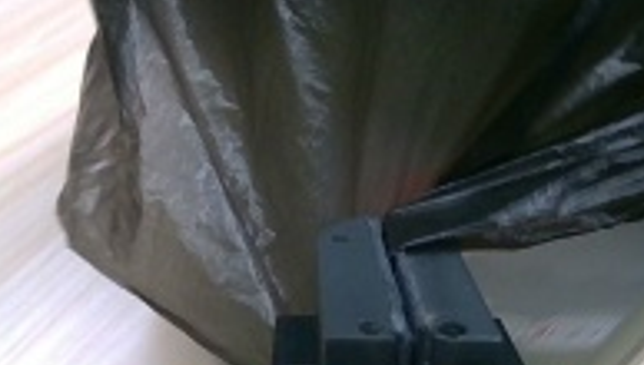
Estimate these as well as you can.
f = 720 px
From this vantage point, how far off is the spot at pixel x=336, y=61?
0.13m.
From this vantage point, how far off is the spot at pixel x=562, y=283?
0.16m.
From this vantage point, how far off is the spot at pixel x=363, y=243?
0.10m.
From this vantage point, how far off is the spot at pixel x=11, y=277?
0.27m.
From this vantage point, how far off is the spot at pixel x=11, y=330?
0.25m.
From this vantage point, how far off is the spot at pixel x=612, y=174?
0.10m.
